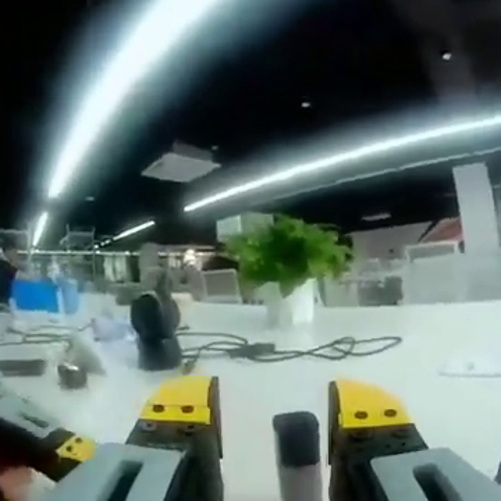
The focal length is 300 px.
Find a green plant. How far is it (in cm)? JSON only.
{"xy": [288, 252], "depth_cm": 79.9}
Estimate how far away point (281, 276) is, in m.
0.801
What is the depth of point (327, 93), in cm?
290.5
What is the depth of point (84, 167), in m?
3.753
